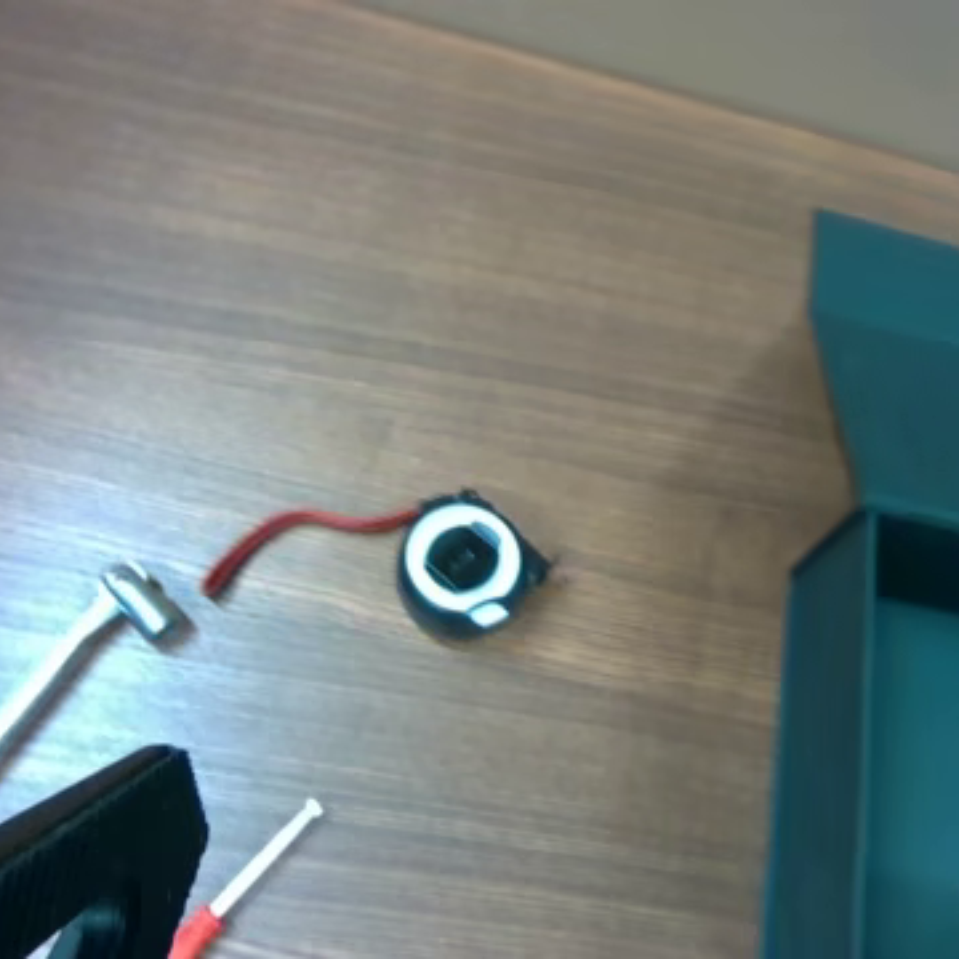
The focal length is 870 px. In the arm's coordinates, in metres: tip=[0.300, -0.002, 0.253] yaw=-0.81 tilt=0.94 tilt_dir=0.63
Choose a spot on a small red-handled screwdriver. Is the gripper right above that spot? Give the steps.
Small red-handled screwdriver: at (270, 853)
Going straight down, the gripper lands at: (484, 881)
Gap right in the image ≈ -0.082 m
Gap up in the image ≈ 0.009 m
Image right, in the arm's axes = (cos(yaw), sin(yaw)) = (cos(-0.81), sin(-0.81)) = (0.689, -0.724)
Image up, in the arm's axes = (-sin(yaw), cos(yaw)) = (0.724, 0.689)
Move = gap right * image right + gap up * image up = -0.082 * (0.689, -0.724) + 0.009 * (0.724, 0.689) = (-0.050, 0.066) m
Target = tip + move = (0.300, -0.002) + (-0.050, 0.066) = (0.250, 0.064) m
Distance to move = sqrt((-0.050)^2 + 0.066^2) = 0.083 m
Lined up (within 0.02 m)? 0.083 >= 0.02, so no
